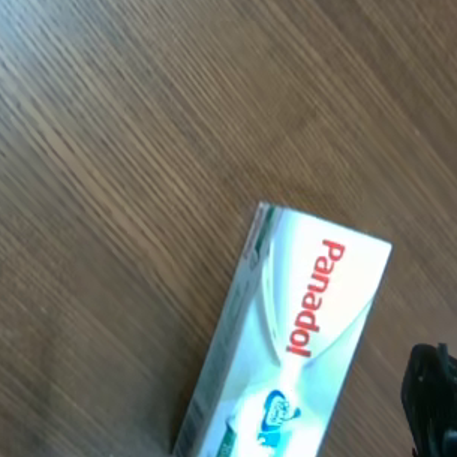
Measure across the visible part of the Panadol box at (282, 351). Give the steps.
True size ≈ 5.5 cm
Edges: (215, 328), (346, 374)
Size in pixels = √((346 − 215)² + (374 − 328)²) = 139 px
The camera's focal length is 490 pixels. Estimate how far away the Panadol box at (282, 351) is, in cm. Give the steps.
Depth = focal length × true size ÷ size in pixels = 490 × 5.5 ÷ 139 = 19.4 cm
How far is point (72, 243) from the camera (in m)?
0.196
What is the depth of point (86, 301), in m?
0.199
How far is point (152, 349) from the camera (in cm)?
20.6
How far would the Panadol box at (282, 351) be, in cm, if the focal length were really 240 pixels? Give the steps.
Depth = focal length × true size ÷ size in pixels = 240 × 5.5 ÷ 139 = 9.5 cm
